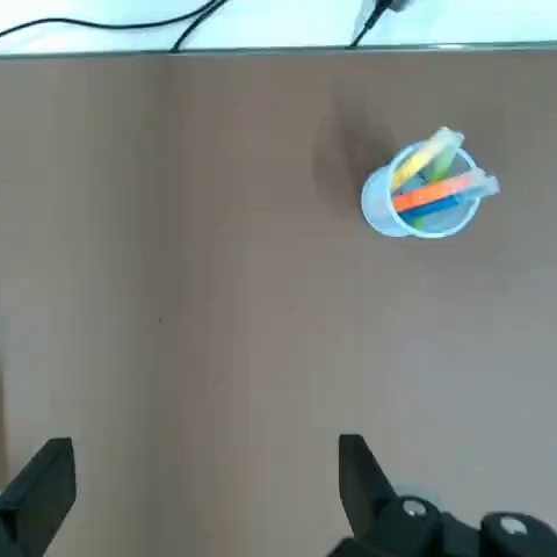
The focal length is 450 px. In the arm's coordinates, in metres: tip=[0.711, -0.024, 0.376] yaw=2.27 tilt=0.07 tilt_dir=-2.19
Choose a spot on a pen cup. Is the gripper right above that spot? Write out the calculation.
Pen cup: at (446, 223)
Going straight down, the gripper lands at: (234, 312)
Gap right in the image ≈ 0.206 m
Gap up in the image ≈ 0.096 m
Image right, in the arm's axes = (cos(yaw), sin(yaw)) = (cos(2.27), sin(2.27)) = (-0.644, 0.765)
Image up, in the arm's axes = (-sin(yaw), cos(yaw)) = (-0.765, -0.644)
Move = gap right × image right + gap up × image up = 0.206 × (-0.644, 0.765) + 0.096 × (-0.765, -0.644) = (-0.206, 0.096) m
Target = tip + move = (0.711, -0.024) + (-0.206, 0.096) = (0.505, 0.072) m
Distance to move = √((-0.206)² + 0.096²) = 0.227 m
Lined up (within 0.02 m)? 0.227 ≥ 0.02, so no
